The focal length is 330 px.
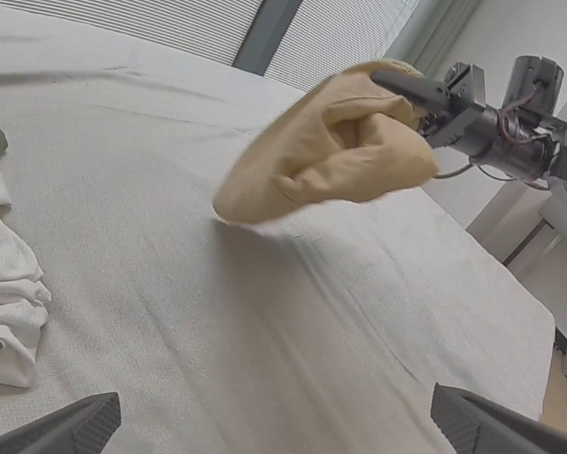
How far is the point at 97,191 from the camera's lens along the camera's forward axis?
33.8 cm

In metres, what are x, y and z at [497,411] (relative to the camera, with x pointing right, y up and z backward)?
(0.054, -0.046, -0.068)

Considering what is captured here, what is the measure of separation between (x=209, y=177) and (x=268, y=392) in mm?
318

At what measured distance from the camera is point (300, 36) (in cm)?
141.1

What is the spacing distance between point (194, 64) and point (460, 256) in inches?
38.55

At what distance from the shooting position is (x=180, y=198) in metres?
0.410

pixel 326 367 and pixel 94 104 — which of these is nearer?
pixel 326 367

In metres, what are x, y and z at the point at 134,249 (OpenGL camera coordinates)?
(-0.148, -0.022, -0.310)

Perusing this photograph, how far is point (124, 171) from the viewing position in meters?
0.389

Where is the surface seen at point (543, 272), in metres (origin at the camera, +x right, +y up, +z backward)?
(1.893, -0.325, -2.050)

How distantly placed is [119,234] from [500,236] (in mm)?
2538

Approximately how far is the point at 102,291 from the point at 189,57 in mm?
1038

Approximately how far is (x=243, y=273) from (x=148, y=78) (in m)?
0.557

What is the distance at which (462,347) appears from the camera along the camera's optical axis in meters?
0.473

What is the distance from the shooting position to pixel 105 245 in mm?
293

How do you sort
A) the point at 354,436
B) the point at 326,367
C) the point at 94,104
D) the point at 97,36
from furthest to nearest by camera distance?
the point at 97,36
the point at 94,104
the point at 326,367
the point at 354,436

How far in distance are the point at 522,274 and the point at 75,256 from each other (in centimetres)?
271.2

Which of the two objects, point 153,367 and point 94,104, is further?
point 94,104

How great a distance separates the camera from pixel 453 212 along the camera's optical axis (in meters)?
1.850

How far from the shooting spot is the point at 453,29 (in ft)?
5.419

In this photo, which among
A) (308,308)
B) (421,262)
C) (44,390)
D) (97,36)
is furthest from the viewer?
(97,36)

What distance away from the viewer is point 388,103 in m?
0.263

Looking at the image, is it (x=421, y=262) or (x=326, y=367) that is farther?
(x=421, y=262)
